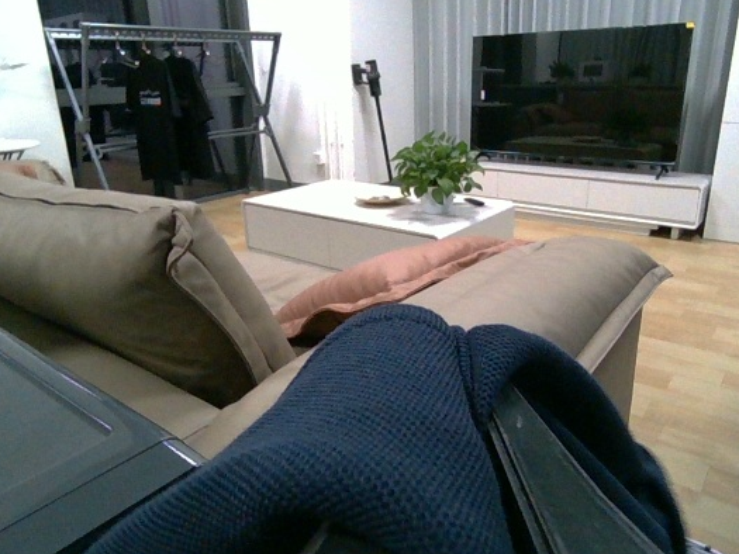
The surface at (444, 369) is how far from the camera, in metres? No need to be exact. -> roughly 0.08 m
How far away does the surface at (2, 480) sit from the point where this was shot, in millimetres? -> roughly 266 mm
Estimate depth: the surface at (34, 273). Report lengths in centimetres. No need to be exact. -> roughly 70 cm
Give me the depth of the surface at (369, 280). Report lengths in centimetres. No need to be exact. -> roughly 103 cm
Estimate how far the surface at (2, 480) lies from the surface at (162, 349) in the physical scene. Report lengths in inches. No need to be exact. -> roughly 16 in
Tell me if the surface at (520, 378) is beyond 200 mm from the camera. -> nope
